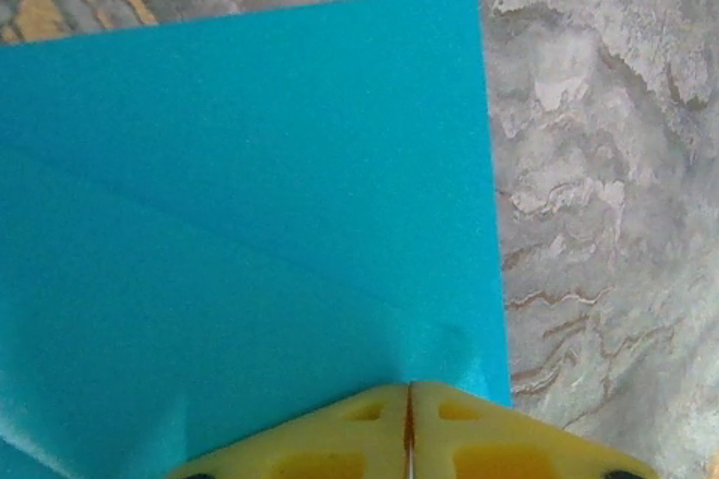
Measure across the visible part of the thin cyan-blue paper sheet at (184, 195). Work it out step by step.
Actual size ~ 4.9 cm
Edges: (163, 25), (217, 447)
Size in pixels = sqrt((217 - 163)**2 + (447 - 25)**2) = 425 px
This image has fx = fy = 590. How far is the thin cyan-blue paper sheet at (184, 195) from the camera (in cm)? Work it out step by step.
Depth = focal length * actual size / size in pixels = 590 * 4.9 / 425 = 6.8 cm
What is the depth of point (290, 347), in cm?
7.6
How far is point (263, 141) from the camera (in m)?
0.07
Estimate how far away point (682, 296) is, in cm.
20.4
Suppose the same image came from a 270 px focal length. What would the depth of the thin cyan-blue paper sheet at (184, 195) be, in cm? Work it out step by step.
Depth = focal length * actual size / size in pixels = 270 * 4.9 / 425 = 3.1 cm
